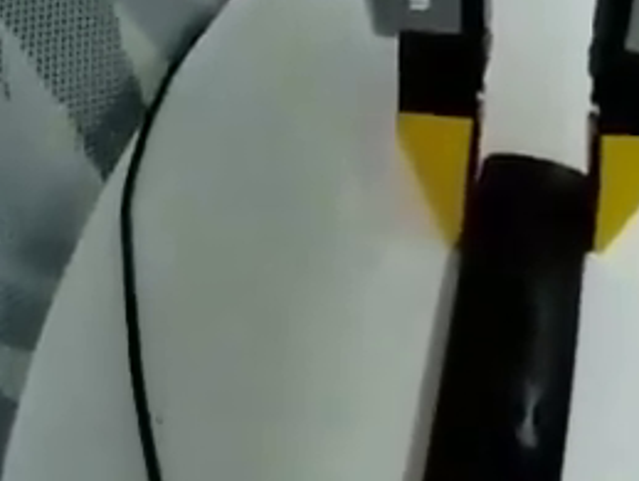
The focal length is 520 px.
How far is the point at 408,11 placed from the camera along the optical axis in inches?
4.79

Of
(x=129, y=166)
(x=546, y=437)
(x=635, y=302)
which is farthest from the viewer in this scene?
(x=129, y=166)

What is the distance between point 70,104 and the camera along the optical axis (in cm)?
23.7

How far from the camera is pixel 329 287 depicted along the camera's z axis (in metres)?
0.170

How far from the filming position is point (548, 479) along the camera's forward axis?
117mm

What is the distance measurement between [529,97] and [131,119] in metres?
0.194

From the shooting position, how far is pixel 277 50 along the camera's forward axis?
23.1cm

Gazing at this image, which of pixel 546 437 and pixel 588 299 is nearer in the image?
pixel 546 437

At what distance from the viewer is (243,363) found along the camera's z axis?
163mm

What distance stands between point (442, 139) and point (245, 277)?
0.081 meters

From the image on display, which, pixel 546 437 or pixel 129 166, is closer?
pixel 546 437

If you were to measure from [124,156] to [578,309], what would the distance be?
190 mm

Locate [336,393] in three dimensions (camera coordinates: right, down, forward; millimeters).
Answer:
(4, 46, 153)

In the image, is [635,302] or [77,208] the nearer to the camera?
[635,302]

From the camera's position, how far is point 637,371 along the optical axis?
0.445 feet

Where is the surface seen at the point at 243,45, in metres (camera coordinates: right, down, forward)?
(-0.041, -0.092, 0.238)

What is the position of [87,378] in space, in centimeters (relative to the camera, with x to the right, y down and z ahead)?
(-8.7, 4.5, 17.3)

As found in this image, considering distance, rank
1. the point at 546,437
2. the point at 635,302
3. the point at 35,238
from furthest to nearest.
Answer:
the point at 35,238, the point at 635,302, the point at 546,437

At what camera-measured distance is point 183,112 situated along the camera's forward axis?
0.223 m

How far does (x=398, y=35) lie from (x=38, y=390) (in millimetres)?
173

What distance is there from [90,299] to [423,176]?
0.131 metres

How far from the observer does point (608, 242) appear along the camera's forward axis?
0.142m

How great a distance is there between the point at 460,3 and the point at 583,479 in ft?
0.445
